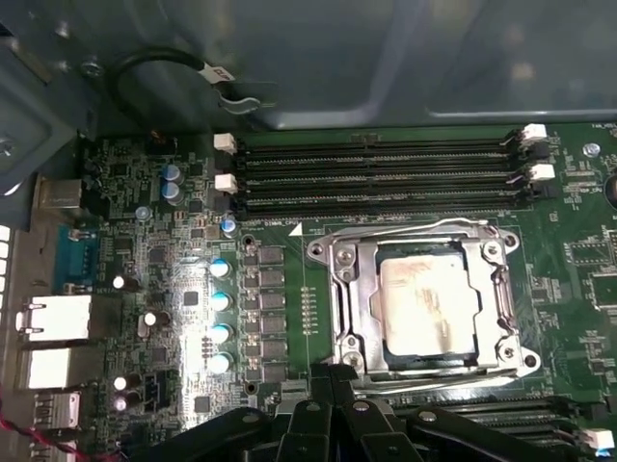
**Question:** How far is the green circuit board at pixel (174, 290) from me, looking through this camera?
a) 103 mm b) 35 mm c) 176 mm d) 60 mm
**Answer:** c)

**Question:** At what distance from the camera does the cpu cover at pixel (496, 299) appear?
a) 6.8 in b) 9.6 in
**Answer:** a)

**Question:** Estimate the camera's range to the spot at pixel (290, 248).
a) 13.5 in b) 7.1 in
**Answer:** b)

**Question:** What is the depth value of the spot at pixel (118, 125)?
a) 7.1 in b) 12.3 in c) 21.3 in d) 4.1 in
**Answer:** a)

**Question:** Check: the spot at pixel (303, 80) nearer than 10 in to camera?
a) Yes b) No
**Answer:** a)

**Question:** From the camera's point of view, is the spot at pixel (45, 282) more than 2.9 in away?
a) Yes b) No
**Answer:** a)

